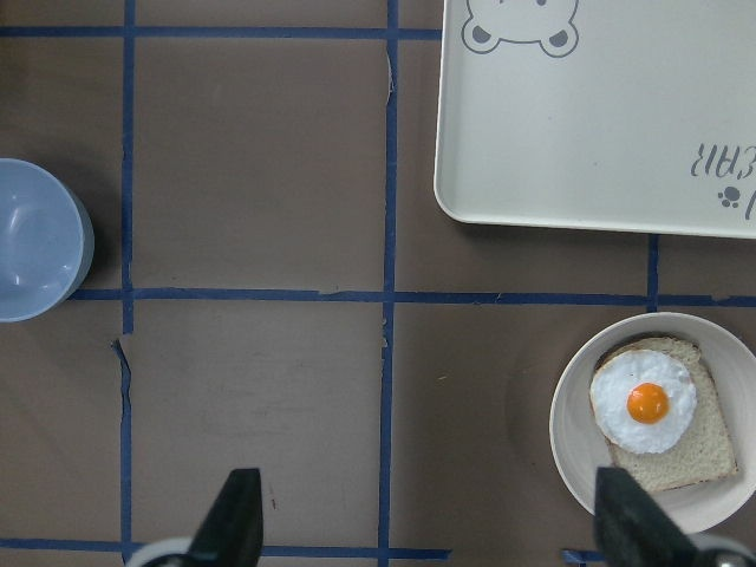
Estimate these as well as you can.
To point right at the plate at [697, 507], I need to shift 26.7 centimeters right and 17.6 centimeters down.
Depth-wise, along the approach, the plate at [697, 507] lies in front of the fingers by 31.1 centimeters.
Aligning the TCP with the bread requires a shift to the right.
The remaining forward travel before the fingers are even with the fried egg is 30.9 centimeters.
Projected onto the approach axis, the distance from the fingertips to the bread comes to 31.2 centimeters.
